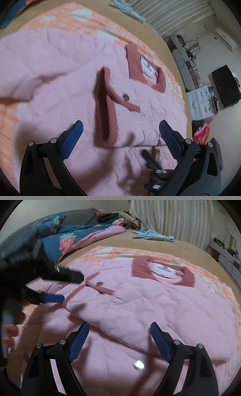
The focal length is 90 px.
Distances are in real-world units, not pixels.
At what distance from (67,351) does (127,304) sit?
11.9 centimetres

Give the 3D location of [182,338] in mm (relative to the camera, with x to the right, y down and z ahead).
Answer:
(98, 61, 110)

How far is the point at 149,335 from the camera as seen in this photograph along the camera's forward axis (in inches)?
4.87

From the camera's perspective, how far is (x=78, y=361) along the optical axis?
0.110 metres

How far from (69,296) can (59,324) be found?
0.065 m

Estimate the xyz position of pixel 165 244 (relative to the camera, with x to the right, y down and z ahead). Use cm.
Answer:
(39.3, -47.4, 63.6)

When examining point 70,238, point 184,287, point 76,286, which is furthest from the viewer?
point 70,238

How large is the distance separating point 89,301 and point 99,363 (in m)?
0.103

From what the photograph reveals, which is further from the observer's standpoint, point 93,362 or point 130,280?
point 130,280

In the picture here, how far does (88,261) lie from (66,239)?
326 mm

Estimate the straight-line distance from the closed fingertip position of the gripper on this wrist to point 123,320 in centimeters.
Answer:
1.0

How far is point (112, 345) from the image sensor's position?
0.137m

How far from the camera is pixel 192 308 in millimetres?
140

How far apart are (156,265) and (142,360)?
1.014ft

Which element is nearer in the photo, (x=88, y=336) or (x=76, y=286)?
(x=88, y=336)

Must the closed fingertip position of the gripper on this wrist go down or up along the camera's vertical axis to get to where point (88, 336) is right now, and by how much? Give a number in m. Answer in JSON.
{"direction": "down", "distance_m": 0.030}

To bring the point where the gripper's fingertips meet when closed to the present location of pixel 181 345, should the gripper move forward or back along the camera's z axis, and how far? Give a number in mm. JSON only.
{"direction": "back", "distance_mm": 66}

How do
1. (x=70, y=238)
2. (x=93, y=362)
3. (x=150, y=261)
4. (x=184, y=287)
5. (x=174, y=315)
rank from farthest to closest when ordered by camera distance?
(x=70, y=238) > (x=150, y=261) > (x=184, y=287) > (x=174, y=315) > (x=93, y=362)

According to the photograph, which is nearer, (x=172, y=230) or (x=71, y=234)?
(x=71, y=234)

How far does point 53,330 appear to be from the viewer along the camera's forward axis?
0.480ft

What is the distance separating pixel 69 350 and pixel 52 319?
0.480 feet

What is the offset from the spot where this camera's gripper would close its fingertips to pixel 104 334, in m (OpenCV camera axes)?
(-0.027, 0.026, 0.022)

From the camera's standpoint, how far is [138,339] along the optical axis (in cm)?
12.4

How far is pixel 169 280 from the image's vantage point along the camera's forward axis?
0.863 ft

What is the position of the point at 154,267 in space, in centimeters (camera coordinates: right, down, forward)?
(12.3, -11.3, 30.3)

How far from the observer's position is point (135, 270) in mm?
277

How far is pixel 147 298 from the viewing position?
0.164 metres
